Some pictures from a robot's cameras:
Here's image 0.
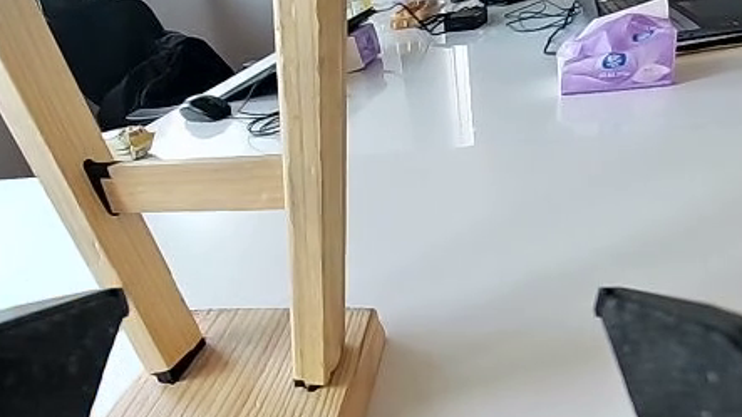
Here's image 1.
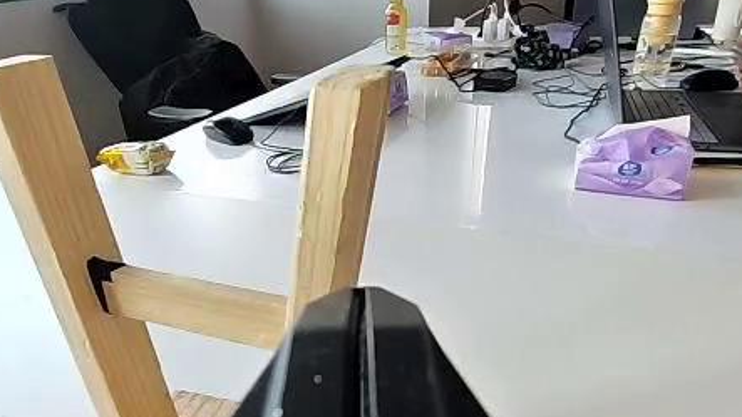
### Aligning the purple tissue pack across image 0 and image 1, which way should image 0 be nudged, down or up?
down

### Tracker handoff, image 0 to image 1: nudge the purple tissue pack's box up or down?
down

